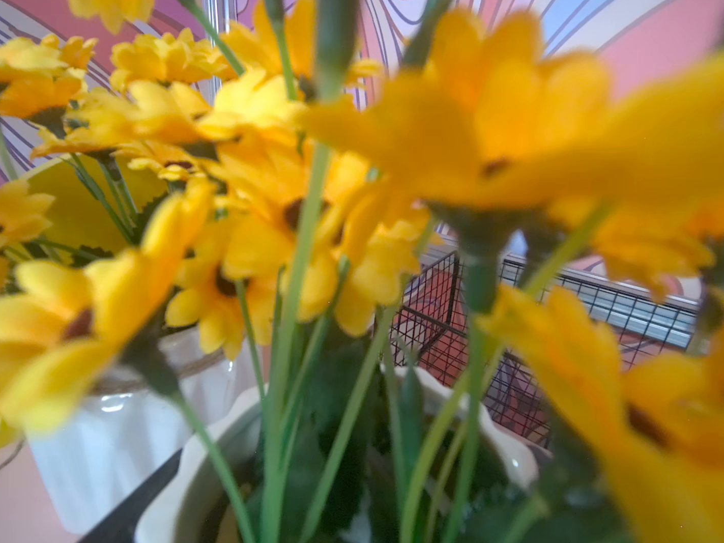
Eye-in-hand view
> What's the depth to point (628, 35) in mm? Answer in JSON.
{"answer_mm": 289}
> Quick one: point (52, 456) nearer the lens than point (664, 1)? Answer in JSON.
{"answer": true}
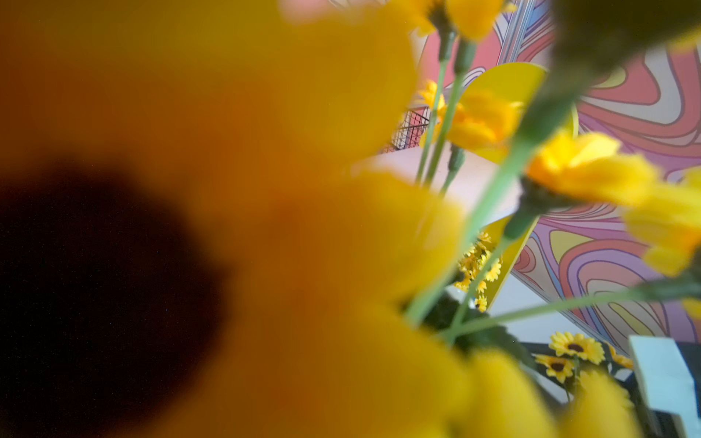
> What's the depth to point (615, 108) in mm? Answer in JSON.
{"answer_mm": 532}
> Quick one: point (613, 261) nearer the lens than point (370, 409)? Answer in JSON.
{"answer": false}
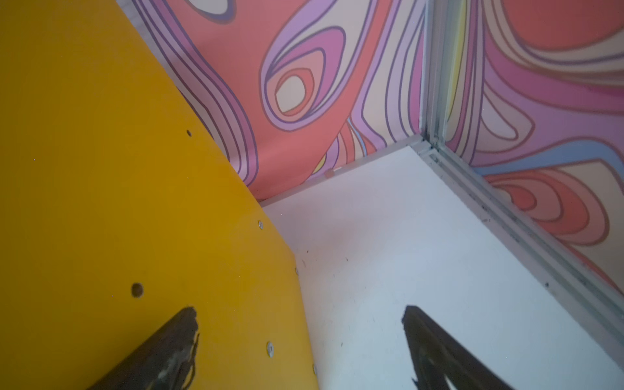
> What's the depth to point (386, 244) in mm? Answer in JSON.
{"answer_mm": 362}
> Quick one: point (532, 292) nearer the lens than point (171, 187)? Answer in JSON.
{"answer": false}
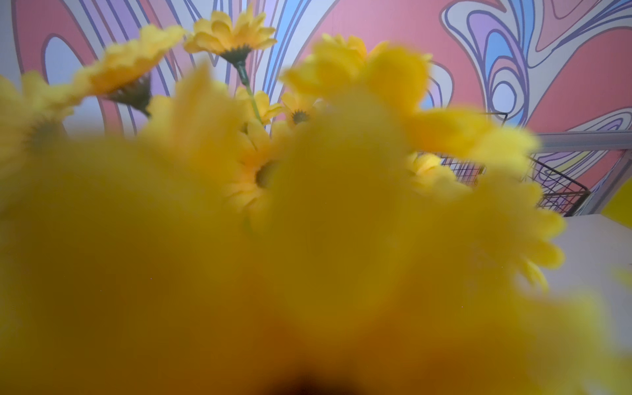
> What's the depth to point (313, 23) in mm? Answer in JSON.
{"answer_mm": 306}
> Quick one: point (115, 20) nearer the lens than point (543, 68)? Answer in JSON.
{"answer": true}
